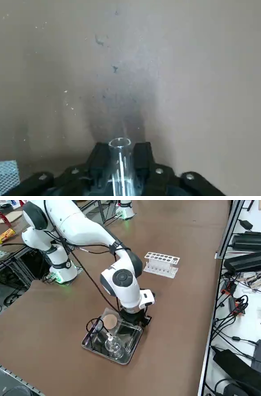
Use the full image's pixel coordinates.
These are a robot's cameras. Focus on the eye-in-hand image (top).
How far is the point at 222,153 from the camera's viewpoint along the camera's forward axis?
182 mm

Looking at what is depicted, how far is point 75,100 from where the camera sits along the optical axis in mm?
185

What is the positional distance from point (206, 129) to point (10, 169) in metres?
0.19

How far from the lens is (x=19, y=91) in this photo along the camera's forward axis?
18.6cm

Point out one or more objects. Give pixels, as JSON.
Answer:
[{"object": "thin clear glass tube", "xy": [119, 169]}]

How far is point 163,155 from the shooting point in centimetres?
18.3

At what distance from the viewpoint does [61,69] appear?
18.6cm

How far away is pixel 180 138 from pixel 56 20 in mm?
186

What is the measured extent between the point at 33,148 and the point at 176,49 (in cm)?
18.7

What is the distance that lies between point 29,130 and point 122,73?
0.12 meters

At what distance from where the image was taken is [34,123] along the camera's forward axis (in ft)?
0.61

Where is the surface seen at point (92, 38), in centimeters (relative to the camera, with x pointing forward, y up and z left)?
(18.7, 6.4, 4.2)

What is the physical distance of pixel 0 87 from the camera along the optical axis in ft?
0.61

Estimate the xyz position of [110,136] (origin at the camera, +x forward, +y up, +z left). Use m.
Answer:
(0.184, -0.041, 0.022)

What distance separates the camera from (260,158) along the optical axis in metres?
0.18
